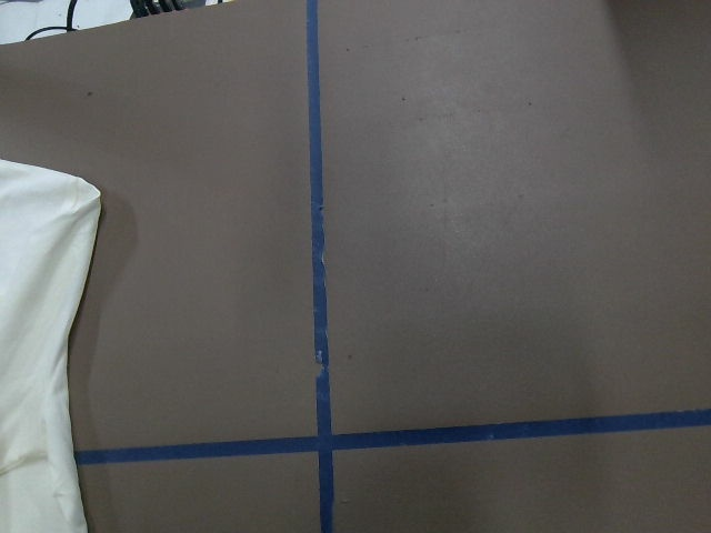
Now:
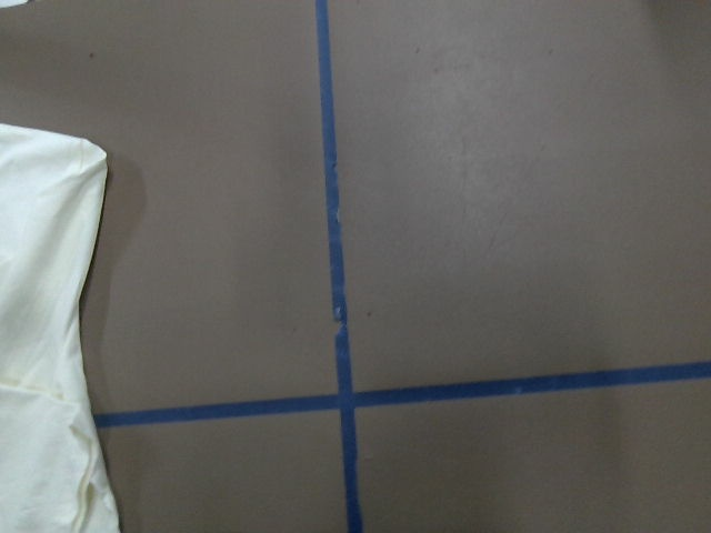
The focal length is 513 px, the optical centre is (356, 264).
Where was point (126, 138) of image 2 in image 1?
[119, 177]
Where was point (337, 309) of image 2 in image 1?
[319, 351]
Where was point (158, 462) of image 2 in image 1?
[138, 501]
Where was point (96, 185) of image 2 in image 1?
[89, 223]
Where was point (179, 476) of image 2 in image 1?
[159, 516]
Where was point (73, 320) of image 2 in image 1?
[61, 356]
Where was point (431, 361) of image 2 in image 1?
[409, 405]
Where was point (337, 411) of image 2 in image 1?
[315, 453]
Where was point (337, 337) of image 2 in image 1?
[318, 379]
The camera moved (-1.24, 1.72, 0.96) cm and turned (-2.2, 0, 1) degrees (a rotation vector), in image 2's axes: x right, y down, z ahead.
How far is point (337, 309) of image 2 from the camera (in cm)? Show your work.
Match in image 1: (319, 351)
Lens distortion: small
Corrected for the turn = (319, 351) rotated by (2.2, 0, -1) degrees = (321, 331)
Parallax in y = 331 − 309 = 22 px
Pixels from centre = 331 − 264 = 67 px
Depth = (focal length × move down − pixels from centre × move ahead) ÷ parallax = (513 × 1.72 − 67 × 0.96) ÷ 22 = (882.36 − 64.32) ÷ 22 = 818.04 ÷ 22 = 37.2 cm
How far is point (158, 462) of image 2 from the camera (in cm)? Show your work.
Match in image 1: (138, 501)
Lens distortion: small
Corrected for the turn = (138, 501) rotated by (2.2, 0, -1) degrees = (146, 481)
Parallax in y = 481 − 462 = 19 px
Pixels from centre = 481 − 264 = 217 px
Depth = (focal length × move down − pixels from centre × move ahead) ÷ parallax = (513 × 1.72 − 217 × 0.96) ÷ 19 = (882.36 − 208.32) ÷ 19 = 674.04 ÷ 19 = 35.5 cm
